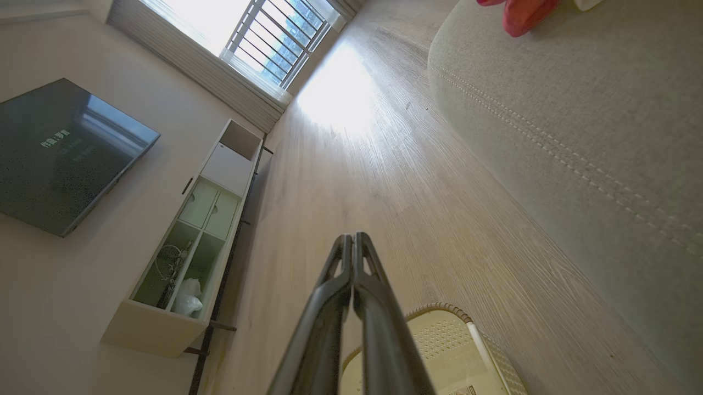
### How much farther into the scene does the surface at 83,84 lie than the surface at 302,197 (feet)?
1.9 feet

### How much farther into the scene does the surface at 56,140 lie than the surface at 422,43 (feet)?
1.1 feet

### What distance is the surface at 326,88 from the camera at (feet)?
7.5 feet

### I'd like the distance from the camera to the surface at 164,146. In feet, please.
7.2 feet

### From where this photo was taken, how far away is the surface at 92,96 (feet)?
6.5 feet

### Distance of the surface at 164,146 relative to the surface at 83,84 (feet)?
2.5 feet

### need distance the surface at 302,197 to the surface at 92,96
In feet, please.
6.2 feet

